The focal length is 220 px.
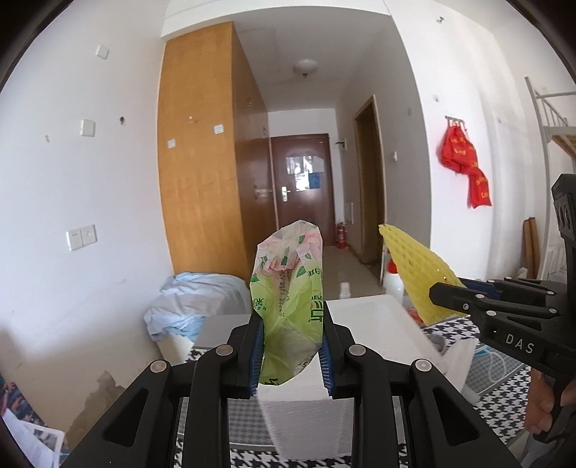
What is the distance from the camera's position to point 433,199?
1221mm

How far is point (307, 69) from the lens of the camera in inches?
75.45

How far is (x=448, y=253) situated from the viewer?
4.320 ft

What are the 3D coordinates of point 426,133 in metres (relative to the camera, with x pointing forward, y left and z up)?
(1.109, -0.897, 0.768)

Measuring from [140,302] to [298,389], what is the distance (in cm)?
126.9

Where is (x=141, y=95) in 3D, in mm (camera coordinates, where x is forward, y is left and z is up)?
(941, 974, 1019)

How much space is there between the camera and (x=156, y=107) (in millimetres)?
1141

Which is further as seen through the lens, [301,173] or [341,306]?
[301,173]

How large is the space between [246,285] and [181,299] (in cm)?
44.4

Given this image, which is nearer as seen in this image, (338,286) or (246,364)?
(246,364)

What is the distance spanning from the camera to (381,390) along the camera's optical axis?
0.178ft

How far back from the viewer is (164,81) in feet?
3.593

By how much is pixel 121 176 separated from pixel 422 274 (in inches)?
53.52

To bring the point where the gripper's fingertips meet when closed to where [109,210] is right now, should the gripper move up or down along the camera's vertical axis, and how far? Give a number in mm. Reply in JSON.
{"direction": "up", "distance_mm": 239}

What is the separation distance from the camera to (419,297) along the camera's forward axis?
0.524ft

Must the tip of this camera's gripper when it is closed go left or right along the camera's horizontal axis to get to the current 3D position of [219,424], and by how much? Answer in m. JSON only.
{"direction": "left", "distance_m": 0.019}

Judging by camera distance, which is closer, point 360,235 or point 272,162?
point 360,235

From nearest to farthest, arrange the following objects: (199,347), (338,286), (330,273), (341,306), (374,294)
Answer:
(341,306), (199,347), (374,294), (338,286), (330,273)

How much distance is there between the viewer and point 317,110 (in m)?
3.366

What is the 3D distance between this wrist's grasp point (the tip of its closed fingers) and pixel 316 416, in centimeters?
11.7

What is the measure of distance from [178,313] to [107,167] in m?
0.872

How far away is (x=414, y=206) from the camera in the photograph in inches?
57.55

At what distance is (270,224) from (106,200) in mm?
2250

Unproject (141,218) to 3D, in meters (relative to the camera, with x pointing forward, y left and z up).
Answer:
(1.128, 0.907, 0.194)

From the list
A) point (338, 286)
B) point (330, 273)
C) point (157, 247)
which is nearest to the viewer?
point (157, 247)

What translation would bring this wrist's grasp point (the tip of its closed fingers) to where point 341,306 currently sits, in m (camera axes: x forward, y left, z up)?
(0.171, -0.073, -0.044)

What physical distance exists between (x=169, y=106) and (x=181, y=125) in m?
0.211
